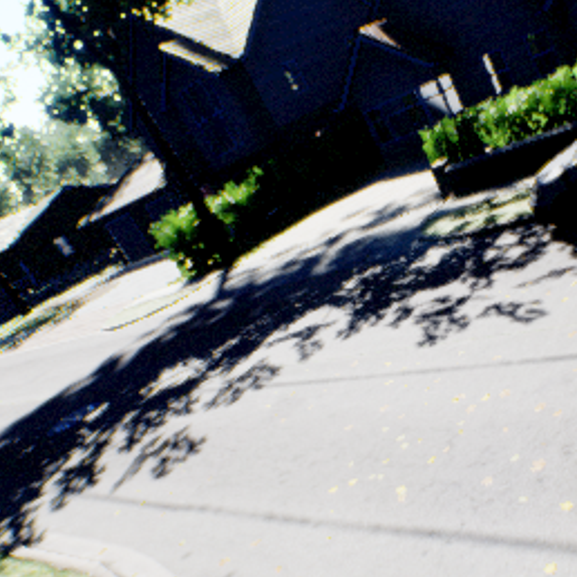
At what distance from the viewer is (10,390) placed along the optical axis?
83.0 feet

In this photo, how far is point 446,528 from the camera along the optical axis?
5643 mm

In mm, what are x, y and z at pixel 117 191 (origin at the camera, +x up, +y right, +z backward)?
(6123, -10456, -51298)

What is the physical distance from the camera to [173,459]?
10.9 meters

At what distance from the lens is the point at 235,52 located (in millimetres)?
35317

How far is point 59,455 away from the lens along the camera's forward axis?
14529 millimetres

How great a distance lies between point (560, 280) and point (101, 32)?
65881 mm

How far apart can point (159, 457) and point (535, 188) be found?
7.22 meters

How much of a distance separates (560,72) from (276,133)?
21977 millimetres

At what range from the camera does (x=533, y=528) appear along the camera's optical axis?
503cm

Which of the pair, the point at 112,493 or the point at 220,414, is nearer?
the point at 112,493

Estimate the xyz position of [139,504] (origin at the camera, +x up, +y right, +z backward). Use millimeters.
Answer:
(-2902, -1865, -10007)

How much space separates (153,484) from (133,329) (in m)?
14.2

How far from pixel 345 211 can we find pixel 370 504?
19.7 meters

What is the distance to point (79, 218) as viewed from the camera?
64147 millimetres

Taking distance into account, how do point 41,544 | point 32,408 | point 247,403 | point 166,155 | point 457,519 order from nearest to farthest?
1. point 457,519
2. point 41,544
3. point 247,403
4. point 32,408
5. point 166,155

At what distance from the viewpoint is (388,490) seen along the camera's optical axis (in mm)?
6734

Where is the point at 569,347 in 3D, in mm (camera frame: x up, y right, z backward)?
(-651, 3091, -7397)

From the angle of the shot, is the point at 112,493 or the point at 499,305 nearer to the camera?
the point at 499,305

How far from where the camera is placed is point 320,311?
14.4 metres

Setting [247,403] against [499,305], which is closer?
[499,305]

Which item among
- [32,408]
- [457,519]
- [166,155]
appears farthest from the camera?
[166,155]

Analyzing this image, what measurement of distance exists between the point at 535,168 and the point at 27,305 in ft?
145
